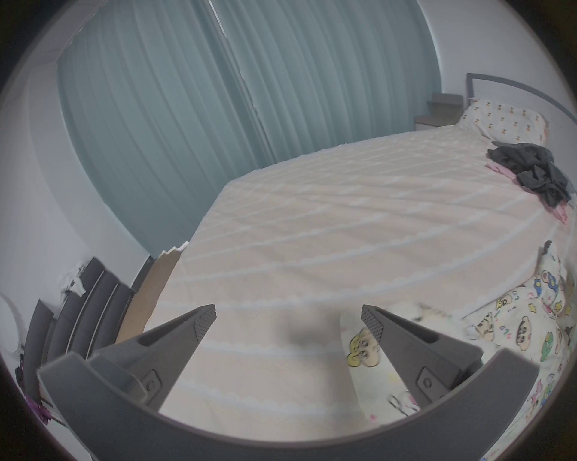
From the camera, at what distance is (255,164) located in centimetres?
103.1

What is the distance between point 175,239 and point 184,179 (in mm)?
657

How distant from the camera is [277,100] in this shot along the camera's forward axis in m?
0.798

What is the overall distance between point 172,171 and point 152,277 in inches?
41.73

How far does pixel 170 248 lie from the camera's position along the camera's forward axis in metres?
1.389

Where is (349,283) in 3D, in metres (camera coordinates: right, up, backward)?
(0.095, -0.082, -0.222)

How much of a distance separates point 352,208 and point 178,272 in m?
0.510

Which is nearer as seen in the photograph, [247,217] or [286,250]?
[286,250]

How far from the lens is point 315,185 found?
0.495m

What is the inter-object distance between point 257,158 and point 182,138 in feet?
1.820

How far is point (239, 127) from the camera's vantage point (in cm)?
86.8

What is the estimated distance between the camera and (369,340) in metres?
0.152

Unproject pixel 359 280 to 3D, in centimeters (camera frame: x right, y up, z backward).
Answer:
(11.0, -7.7, -22.0)

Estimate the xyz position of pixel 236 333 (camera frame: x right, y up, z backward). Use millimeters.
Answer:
(-83, -166, -215)

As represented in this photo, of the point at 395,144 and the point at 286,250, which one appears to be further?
the point at 395,144

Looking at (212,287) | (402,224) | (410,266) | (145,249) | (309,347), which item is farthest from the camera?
(145,249)

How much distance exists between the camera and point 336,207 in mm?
372

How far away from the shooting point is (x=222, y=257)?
373mm

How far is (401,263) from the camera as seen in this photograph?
0.213 meters

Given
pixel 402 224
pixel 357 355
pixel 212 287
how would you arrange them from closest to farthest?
pixel 357 355 < pixel 402 224 < pixel 212 287

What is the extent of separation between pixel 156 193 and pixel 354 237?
146.5cm

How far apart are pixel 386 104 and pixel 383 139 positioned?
49.2cm

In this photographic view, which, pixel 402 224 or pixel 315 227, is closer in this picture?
pixel 402 224
